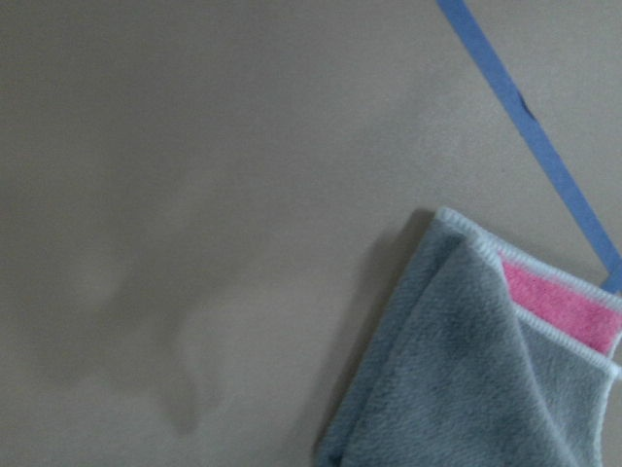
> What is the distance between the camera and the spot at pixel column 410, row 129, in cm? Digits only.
16.9
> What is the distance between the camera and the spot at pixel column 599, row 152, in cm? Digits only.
19.7
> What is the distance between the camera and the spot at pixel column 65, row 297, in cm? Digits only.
14.0
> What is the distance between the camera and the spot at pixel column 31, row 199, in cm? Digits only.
13.5
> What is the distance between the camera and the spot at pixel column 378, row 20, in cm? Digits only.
16.1
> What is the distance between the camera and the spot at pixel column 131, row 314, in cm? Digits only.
14.7
